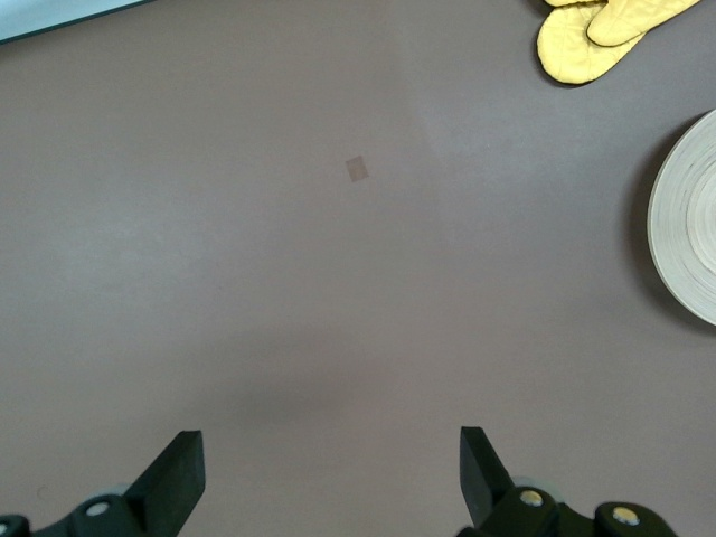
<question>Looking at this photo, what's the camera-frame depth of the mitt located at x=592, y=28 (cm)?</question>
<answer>52 cm</answer>
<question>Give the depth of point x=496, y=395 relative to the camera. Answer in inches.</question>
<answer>23 in</answer>
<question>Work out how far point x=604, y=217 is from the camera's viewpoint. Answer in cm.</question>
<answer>57 cm</answer>
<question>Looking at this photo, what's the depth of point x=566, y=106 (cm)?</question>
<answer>56 cm</answer>
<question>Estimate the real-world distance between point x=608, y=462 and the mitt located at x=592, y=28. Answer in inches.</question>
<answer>22 in</answer>
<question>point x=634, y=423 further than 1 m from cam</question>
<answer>no</answer>
